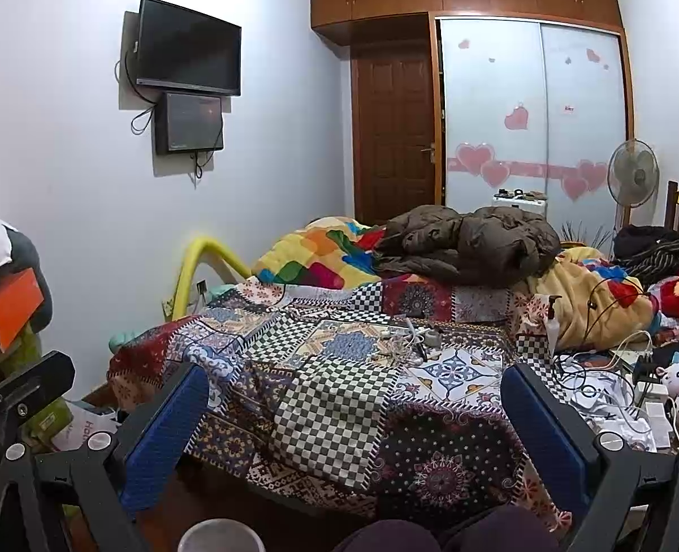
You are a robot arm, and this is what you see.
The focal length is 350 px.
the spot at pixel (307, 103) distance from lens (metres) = 2.5
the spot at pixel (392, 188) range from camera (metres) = 3.3
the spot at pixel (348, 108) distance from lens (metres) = 3.1
